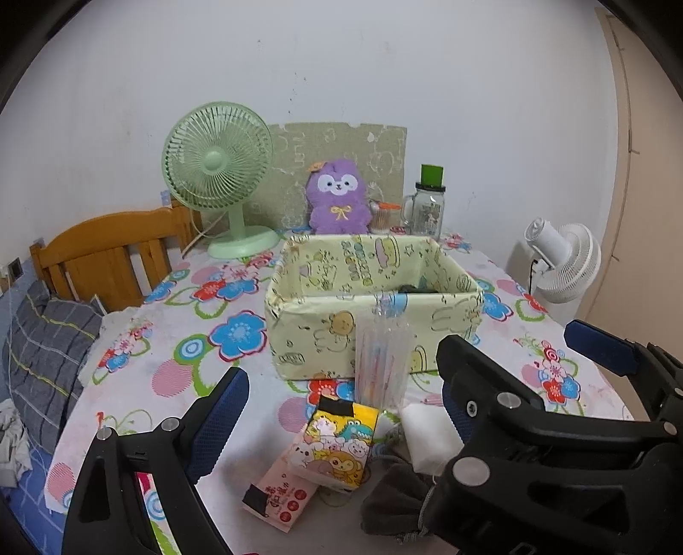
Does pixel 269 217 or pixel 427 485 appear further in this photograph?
pixel 269 217

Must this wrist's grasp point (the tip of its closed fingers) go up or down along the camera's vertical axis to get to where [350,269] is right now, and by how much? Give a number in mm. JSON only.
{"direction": "up", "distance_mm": 73}

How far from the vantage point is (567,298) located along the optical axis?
0.586 meters

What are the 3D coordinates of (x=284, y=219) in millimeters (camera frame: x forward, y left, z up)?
(670, 159, 212)

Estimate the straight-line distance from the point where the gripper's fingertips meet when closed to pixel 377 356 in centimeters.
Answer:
5.9

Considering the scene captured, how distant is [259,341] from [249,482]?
6.80 inches

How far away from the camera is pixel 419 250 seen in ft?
1.128

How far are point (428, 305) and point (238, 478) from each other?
213mm

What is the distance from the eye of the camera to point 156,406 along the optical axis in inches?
8.13

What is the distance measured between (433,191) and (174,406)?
0.602 m

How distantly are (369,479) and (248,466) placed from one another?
98 mm

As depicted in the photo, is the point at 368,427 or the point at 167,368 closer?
the point at 368,427

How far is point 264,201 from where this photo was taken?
2.088ft

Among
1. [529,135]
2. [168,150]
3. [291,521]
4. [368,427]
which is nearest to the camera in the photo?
[291,521]

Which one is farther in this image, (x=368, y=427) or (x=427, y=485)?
(x=368, y=427)

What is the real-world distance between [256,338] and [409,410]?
20.0cm

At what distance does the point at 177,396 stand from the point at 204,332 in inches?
4.22

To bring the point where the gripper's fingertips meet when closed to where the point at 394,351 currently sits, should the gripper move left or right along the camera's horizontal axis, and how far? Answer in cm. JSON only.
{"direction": "right", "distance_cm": 3.6}

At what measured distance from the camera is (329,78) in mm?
479

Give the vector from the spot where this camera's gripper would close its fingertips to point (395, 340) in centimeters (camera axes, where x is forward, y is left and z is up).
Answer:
(4.9, -3.6, 0.5)

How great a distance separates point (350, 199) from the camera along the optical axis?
55.1 centimetres

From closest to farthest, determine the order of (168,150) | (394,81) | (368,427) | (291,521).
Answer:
(291,521) < (368,427) < (168,150) < (394,81)

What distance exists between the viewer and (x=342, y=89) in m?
0.500

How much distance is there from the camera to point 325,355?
0.229 meters

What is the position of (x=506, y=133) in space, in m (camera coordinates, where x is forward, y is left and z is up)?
(0.571, -0.497, 0.503)

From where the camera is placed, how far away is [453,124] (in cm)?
56.3

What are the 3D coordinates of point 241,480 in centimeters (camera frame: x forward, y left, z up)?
(16.0, 8.1, -14.5)
